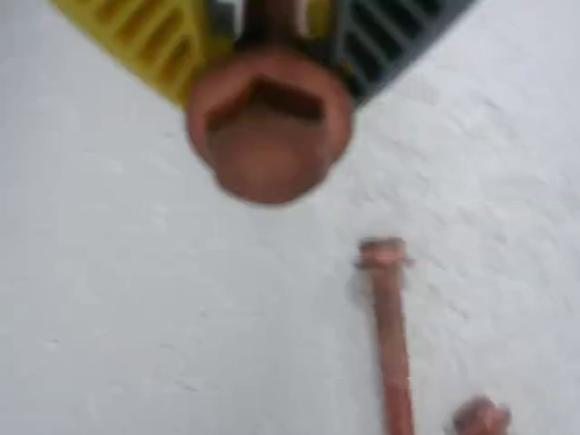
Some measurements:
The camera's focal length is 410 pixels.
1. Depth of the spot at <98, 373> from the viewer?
29.4 cm.
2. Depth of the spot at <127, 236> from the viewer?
29.7 cm.
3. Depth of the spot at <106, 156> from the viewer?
29.8 cm.
